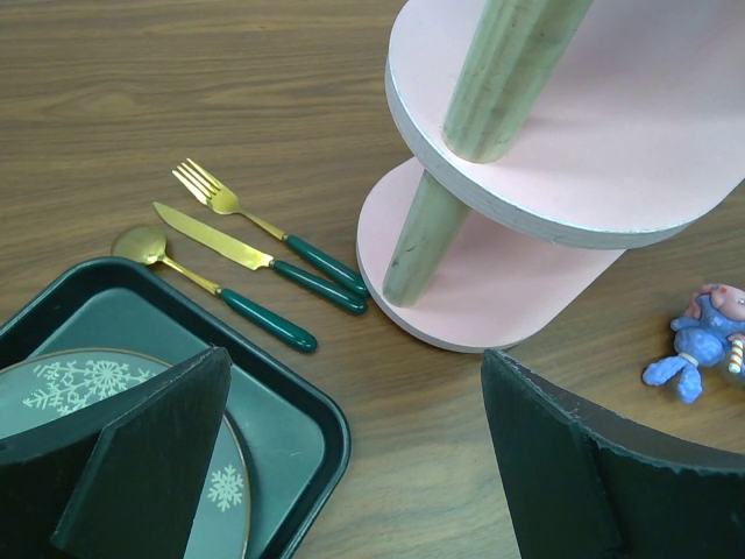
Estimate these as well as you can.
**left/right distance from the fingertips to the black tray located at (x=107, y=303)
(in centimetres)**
Left by 19.2 cm

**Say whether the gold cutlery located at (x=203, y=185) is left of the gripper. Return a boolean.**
True

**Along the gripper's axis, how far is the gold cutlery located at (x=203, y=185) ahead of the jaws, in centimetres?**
Roughly 23.8 cm

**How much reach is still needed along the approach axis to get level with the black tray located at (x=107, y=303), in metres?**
Roughly 0.131 m

